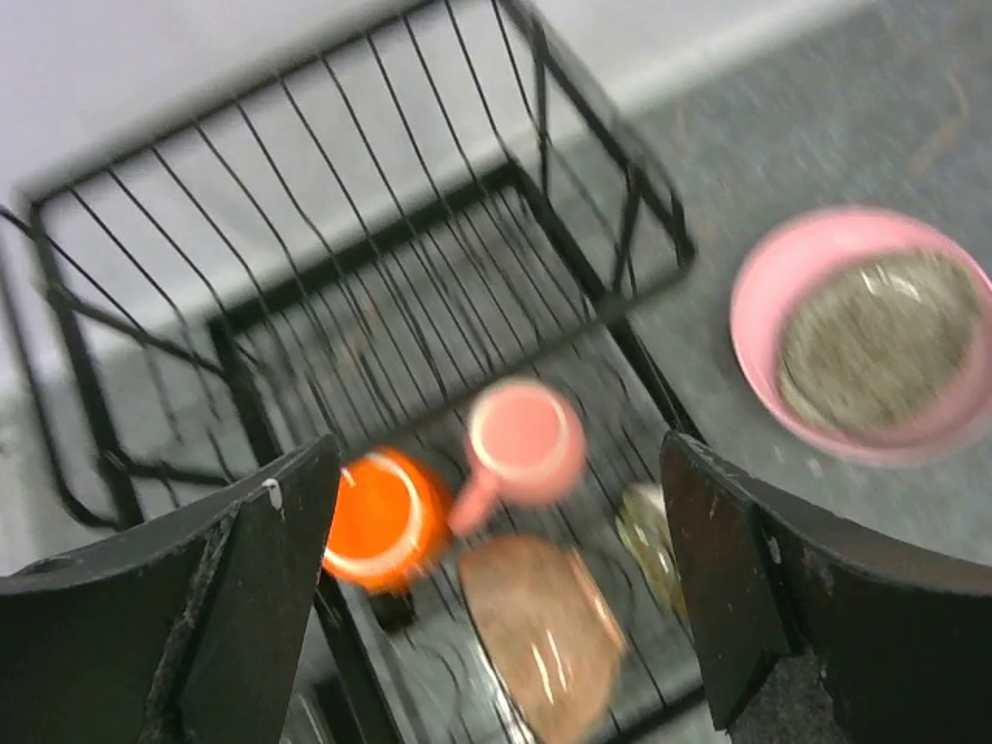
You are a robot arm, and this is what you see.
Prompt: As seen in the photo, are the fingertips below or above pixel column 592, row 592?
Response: Above.

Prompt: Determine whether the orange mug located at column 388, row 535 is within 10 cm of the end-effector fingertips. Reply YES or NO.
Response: NO.

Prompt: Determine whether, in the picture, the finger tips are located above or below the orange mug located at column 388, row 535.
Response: Above.

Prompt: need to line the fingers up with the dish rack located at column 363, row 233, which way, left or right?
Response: Left.

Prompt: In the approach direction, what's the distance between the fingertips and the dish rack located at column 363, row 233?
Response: ~33.9 cm.

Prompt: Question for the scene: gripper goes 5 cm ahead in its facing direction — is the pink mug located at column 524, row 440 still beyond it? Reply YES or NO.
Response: YES.

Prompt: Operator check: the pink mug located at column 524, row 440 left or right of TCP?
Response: Right.

